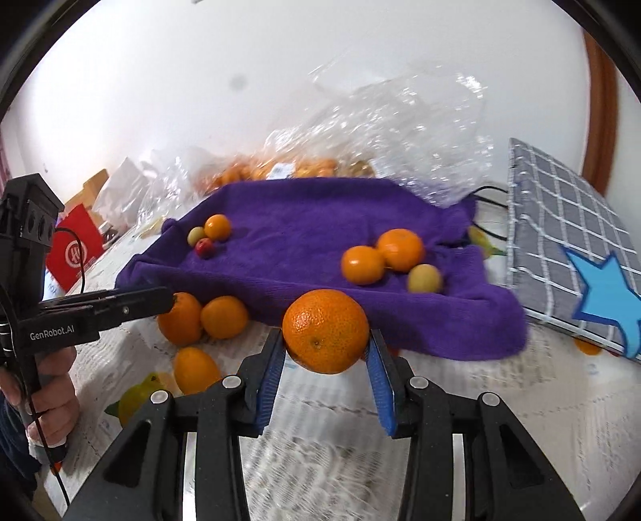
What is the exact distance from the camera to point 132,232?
374 mm

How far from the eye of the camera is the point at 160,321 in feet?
0.524

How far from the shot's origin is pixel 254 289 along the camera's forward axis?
0.167 meters

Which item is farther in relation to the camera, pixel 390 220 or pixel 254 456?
pixel 390 220

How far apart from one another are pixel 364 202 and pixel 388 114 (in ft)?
0.517

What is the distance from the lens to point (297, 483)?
0.096m

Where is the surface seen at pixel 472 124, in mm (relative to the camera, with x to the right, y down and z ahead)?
(170, -170, 210)

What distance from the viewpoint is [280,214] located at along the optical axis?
12.65 inches

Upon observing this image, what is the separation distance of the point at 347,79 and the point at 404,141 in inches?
7.34

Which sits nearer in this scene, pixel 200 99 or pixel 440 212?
pixel 440 212

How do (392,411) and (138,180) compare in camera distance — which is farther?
(138,180)

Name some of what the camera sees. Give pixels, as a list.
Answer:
- blue star (607, 292)
- red box (76, 250)

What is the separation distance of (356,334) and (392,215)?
21.3 centimetres

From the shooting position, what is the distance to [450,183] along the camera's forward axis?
0.248 m

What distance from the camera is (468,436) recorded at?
0.061m

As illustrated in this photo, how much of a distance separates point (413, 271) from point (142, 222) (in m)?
0.443

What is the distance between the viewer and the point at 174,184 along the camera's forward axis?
1.247 ft

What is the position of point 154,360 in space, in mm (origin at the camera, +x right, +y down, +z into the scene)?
(-144, 74, 162)
